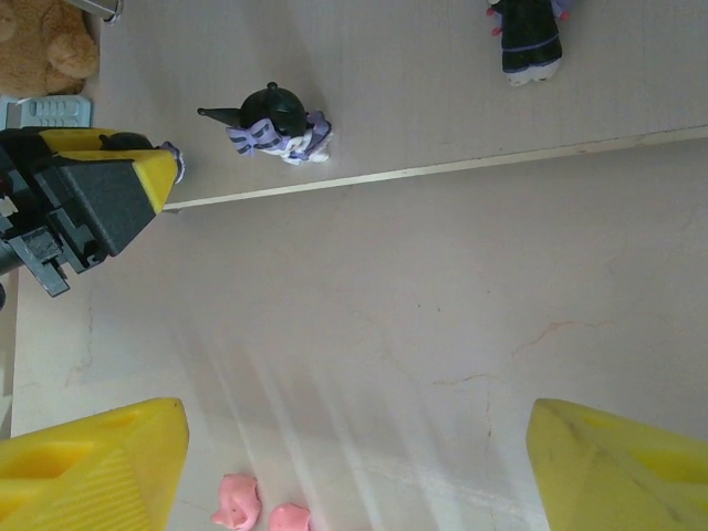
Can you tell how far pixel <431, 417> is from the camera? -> About 0.280 meters.
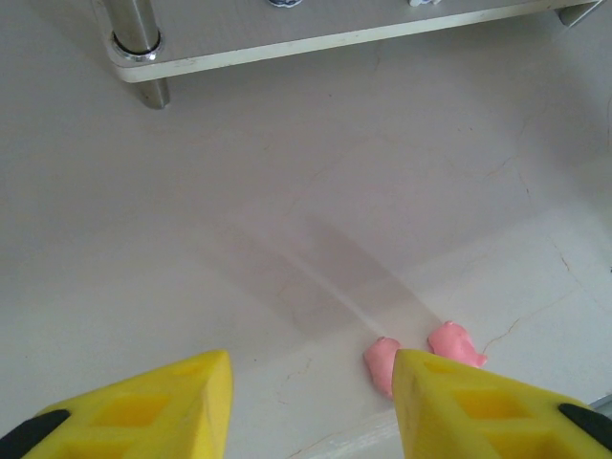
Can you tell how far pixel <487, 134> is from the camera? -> About 0.362 meters.
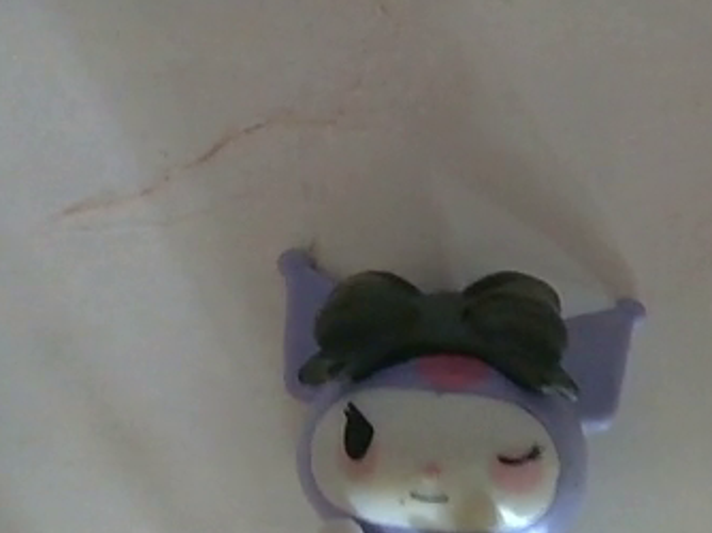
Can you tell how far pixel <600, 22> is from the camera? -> About 0.111 meters.
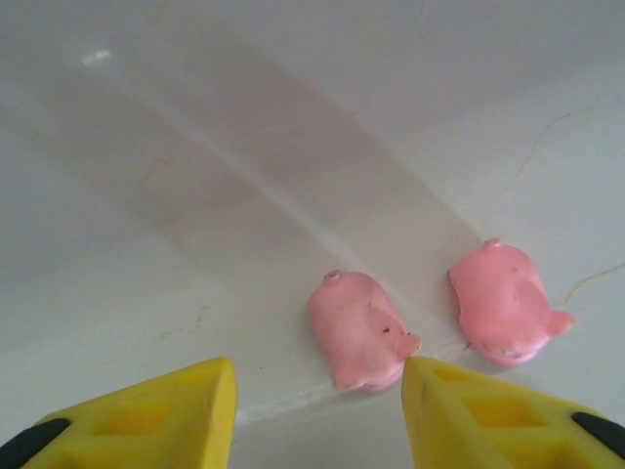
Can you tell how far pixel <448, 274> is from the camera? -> About 0.154 meters.
